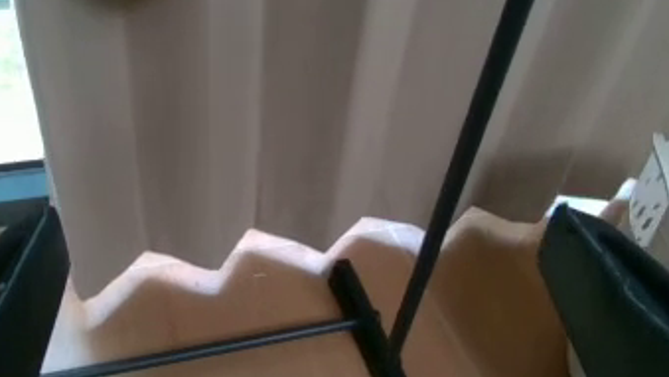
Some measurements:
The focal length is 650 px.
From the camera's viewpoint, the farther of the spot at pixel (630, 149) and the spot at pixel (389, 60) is the spot at pixel (630, 149).
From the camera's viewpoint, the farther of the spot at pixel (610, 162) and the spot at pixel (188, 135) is the spot at pixel (610, 162).
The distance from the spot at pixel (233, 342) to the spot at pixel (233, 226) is 19 cm.
